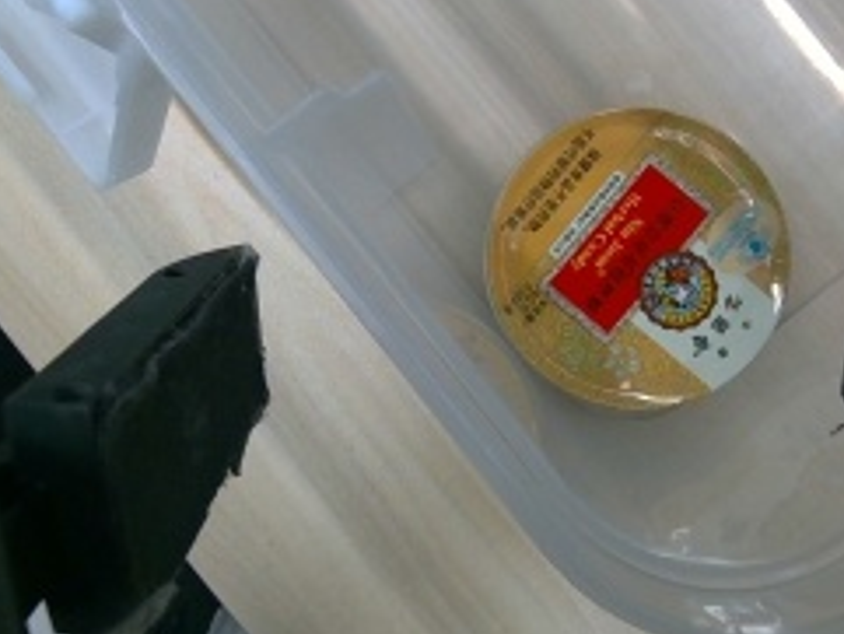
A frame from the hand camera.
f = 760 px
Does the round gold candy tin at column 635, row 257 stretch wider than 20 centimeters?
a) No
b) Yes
a)
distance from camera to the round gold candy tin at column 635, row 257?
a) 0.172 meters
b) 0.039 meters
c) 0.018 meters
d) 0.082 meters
a)
